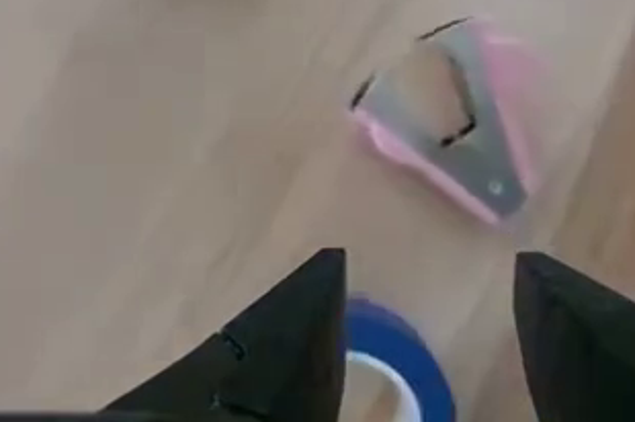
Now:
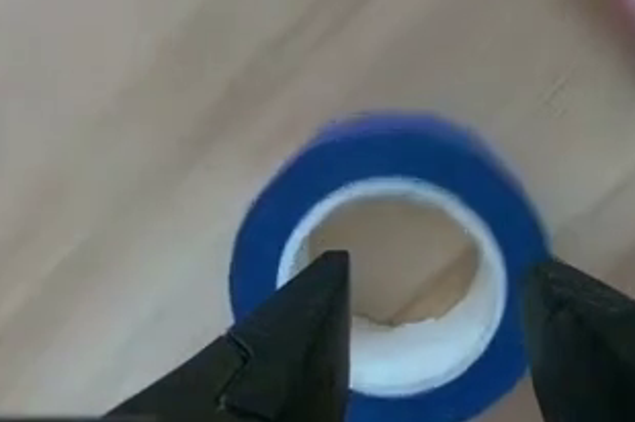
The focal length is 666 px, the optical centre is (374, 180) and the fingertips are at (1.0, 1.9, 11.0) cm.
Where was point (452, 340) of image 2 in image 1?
out of view
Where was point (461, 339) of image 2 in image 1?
out of view
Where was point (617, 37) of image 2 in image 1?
[442, 210]
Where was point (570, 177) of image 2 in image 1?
[440, 311]
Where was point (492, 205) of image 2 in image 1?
[391, 354]
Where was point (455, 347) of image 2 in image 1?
out of view
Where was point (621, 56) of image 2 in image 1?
[448, 222]
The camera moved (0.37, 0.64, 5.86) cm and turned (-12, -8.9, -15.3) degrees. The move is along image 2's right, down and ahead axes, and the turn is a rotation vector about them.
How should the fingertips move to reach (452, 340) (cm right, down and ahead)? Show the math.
Match in image 1: out of view, so can't triangulate
Estimated depth ≈ 13.8 cm
Right of the camera = (x - centre x) * depth / focal length = (452 - 374) * 13.8 / 666 = 1.6 cm
Down from the camera = (y - centre y) * depth / focal length = (340 - 180) * 13.8 / 666 = 3.3 cm
From the fingertips = (right, down, depth) - fingertips = (1.6, 3.3, 13.8) - (1.0, 1.9, 11.0) = (0.6, 1.4, 2.8) cm
If I closed now, would that point be between the fingertips? no
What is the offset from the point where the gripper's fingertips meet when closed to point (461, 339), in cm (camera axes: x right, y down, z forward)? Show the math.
Match in image 1: out of view, so can't triangulate
Estimated depth ≈ 13.6 cm
Right of the camera = (x - centre x) * depth / focal length = (461 - 374) * 13.6 / 666 = 1.8 cm
Down from the camera = (y - centre y) * depth / focal length = (339 - 180) * 13.6 / 666 = 3.2 cm
From the fingertips = (right, down, depth) - fingertips = (1.8, 3.2, 13.6) - (1.0, 1.9, 11.0) = (0.8, 1.3, 2.6) cm
If I closed now, would that point be between the fingertips? no
